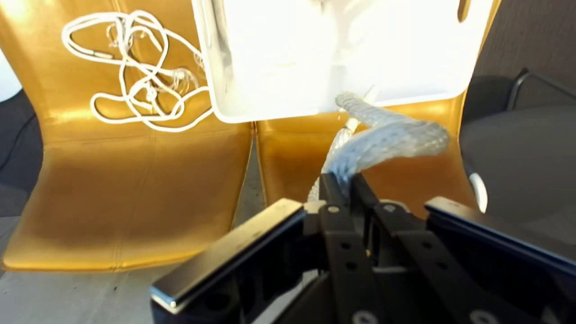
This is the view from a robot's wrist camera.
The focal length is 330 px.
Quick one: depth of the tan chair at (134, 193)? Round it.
around 23 inches

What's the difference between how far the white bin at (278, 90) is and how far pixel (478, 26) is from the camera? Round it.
around 5 inches

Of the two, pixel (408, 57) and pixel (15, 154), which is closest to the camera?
pixel (408, 57)

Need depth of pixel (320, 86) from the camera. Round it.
around 23 inches

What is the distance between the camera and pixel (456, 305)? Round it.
around 3 inches

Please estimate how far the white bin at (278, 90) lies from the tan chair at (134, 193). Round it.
around 12 inches

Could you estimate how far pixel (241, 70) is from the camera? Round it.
around 24 inches

